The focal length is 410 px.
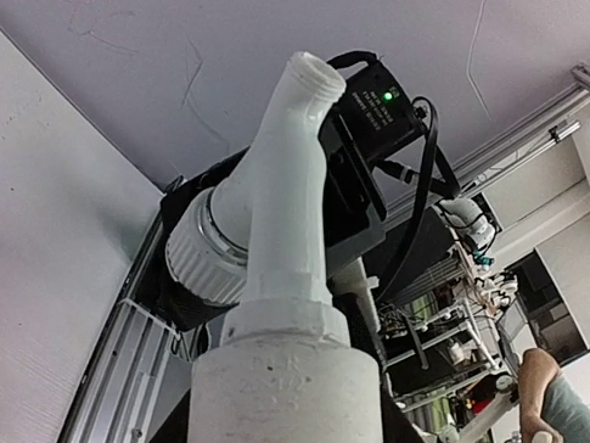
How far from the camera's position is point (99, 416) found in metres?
0.406

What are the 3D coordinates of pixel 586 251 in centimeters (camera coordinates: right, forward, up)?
(391.9, 463.1, -46.9)

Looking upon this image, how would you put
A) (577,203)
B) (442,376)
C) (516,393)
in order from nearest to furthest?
(516,393) < (442,376) < (577,203)

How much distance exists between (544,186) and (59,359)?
594.6cm

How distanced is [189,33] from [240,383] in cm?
63.4

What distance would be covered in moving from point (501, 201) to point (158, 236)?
547.2 cm

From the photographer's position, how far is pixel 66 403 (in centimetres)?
39.0

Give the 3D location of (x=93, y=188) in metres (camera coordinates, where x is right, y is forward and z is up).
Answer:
(-0.313, 0.591, 0.048)

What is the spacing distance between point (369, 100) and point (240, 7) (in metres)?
0.416

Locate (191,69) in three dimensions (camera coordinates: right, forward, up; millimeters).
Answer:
(-169, 629, 245)

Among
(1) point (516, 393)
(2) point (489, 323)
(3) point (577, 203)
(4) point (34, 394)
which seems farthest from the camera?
(3) point (577, 203)

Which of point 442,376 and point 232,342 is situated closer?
point 232,342

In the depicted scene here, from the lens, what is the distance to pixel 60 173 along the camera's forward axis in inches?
21.48

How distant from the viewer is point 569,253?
4834 millimetres

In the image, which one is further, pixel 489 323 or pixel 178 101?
pixel 489 323

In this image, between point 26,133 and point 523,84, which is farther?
point 523,84

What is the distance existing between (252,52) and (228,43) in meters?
0.042

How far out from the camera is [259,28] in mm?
584

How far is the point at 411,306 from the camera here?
317.6 cm

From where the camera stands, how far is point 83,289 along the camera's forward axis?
0.492 metres

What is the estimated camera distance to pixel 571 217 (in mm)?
4922

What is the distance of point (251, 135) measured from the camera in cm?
69.9

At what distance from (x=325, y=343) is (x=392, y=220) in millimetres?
714
